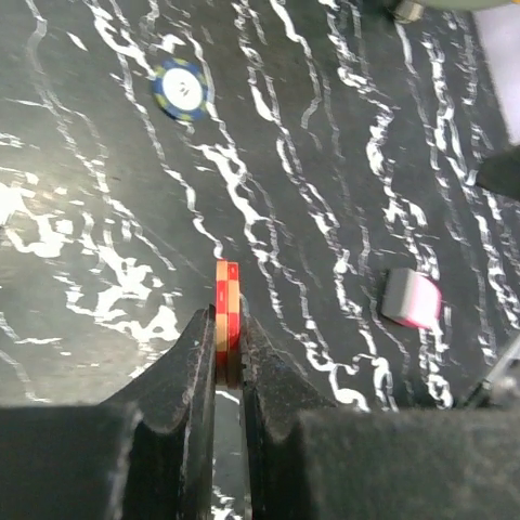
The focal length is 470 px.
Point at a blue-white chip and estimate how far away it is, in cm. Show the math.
Pixel: (180, 86)
Opposite edges: (180, 59), (180, 119)
Size in pixels = 119 - 59 = 60 px
Physical size ~ 4.0 cm
Distance = focal length * physical size / size in pixels = 470 * 4.0 / 60 = 31.3 cm
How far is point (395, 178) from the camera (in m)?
0.425
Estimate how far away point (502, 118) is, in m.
0.543
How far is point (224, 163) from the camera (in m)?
0.320
